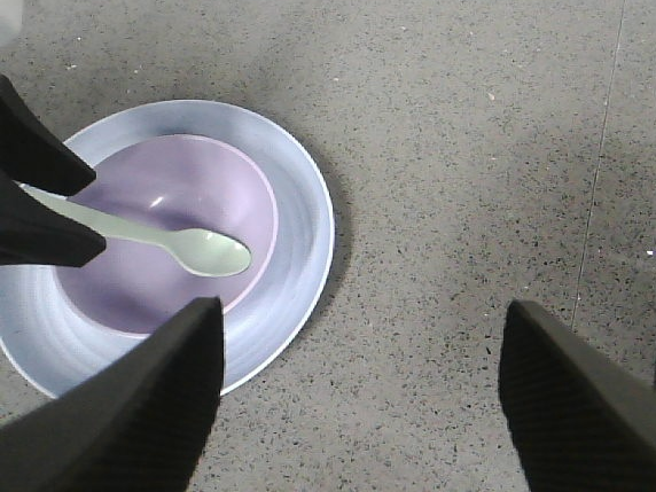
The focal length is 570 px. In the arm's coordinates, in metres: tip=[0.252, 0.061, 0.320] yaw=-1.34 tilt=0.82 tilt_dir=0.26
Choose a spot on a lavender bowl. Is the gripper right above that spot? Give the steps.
Lavender bowl: pixel (174, 181)
Going straight down, the gripper lands at: (369, 425)
Offset right in the image ≈ -0.137 m
Offset up in the image ≈ 0.157 m
Image right, in the arm's axes = (cos(yaw), sin(yaw)) = (cos(-1.34), sin(-1.34)) = (0.229, -0.973)
Image up, in the arm's axes = (-sin(yaw), cos(yaw)) = (0.973, 0.229)
Move = offset right × image right + offset up × image up = -0.137 × (0.229, -0.973) + 0.157 × (0.973, 0.229) = (0.121, 0.169) m
New position = tip + move = (0.252, 0.061) + (0.121, 0.169) = (0.373, 0.230) m
Length of the move = √(0.121² + 0.169²) = 0.208 m
Lined up (within 0.02 m)? 0.208 ≥ 0.02, so no
